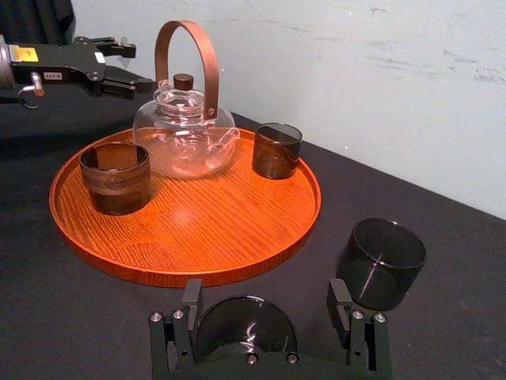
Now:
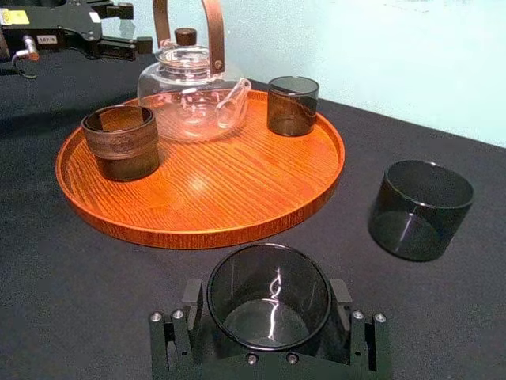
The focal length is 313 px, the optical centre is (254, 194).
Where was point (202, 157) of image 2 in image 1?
[190, 194]
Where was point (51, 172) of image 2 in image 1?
[43, 200]
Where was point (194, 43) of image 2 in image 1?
[190, 89]
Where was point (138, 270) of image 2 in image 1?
[124, 306]
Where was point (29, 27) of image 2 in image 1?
[38, 64]
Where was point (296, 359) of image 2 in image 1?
on the gripper
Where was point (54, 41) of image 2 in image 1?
[60, 78]
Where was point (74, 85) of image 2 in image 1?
[69, 107]
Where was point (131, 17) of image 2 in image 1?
[133, 57]
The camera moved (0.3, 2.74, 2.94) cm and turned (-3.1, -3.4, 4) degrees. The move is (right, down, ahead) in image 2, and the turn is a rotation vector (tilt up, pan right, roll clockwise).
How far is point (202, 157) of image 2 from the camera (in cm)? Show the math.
Match in image 1: (190, 194)
Lens distortion: small
With the camera's turn undone = (190, 194) rotated by (3.1, 3.4, -4) degrees = (209, 181)
Disparity in y = 181 - 157 = 24 px
Pixels from centre = 181 - 194 = -13 px
Depth = (focal length · move down - pixels from centre · move ahead) / disparity = (313 · 2.74 - (-13) · 2.94) / 24 = (857.62 - (-38.22)) / 24 = 895.84 / 24 = 37.3 cm
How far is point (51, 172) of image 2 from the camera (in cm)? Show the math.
Match in image 1: (43, 200)
Lens distortion: small
With the camera's turn undone = (43, 200) rotated by (3.1, 3.4, -4) degrees = (69, 197)
Disparity in y = 197 - 172 = 25 px
Pixels from centre = 197 - 194 = 3 px
Depth = (focal length · move down - pixels from centre · move ahead) / disparity = (313 · 2.74 - 3 · 2.94) / 25 = (857.62 - 8.82) / 25 = 848.8 / 25 = 34.0 cm
